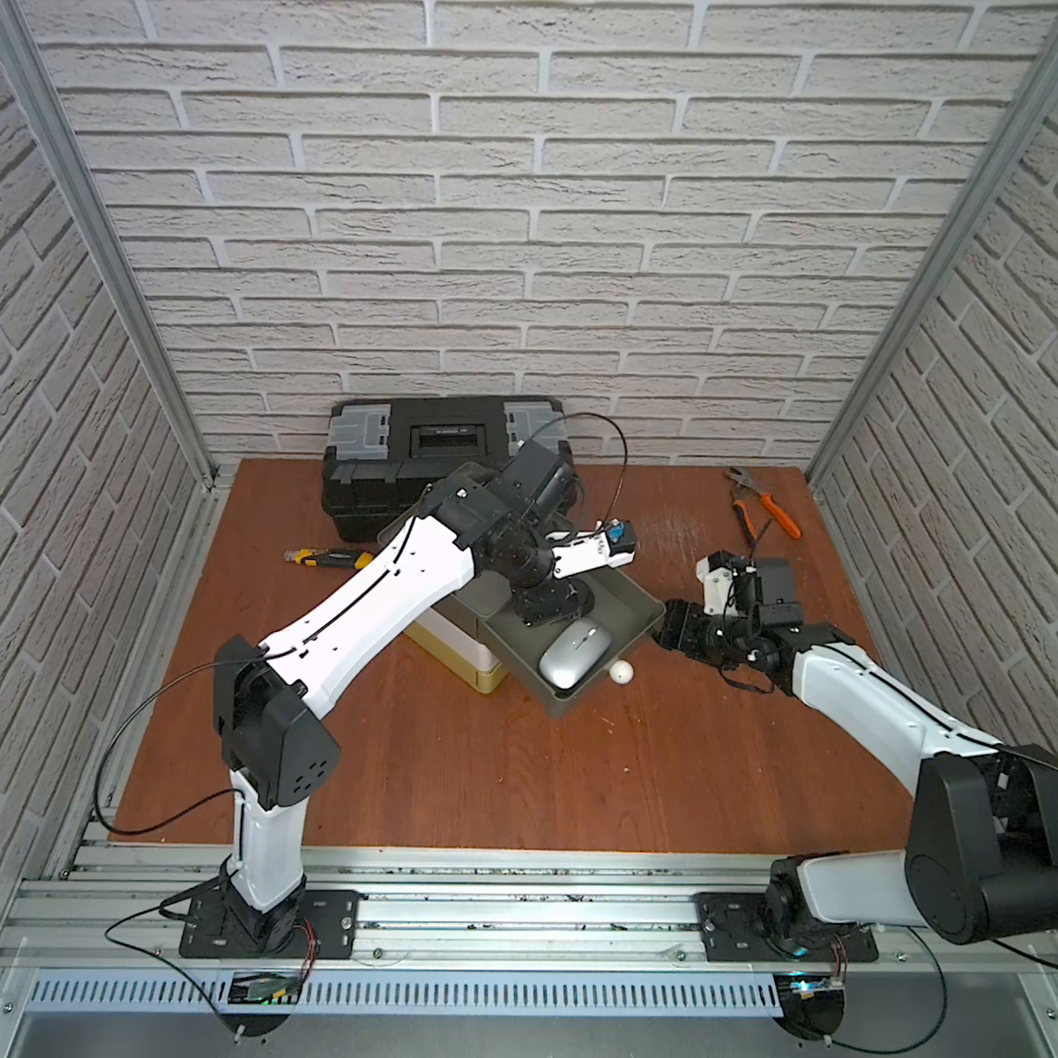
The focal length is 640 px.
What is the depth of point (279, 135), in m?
0.82
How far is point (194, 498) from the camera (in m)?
1.24
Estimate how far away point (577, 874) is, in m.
0.82
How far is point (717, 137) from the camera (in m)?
0.82
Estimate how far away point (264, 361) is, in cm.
108.5
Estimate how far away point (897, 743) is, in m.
0.50
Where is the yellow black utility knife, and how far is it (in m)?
(309, 557), 1.087 m
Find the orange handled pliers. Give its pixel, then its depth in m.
(740, 487), 1.207 m
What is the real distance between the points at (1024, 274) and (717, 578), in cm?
53.1
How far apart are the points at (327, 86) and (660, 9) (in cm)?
39.2
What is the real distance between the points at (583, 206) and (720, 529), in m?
0.59
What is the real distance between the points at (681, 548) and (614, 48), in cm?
73.2
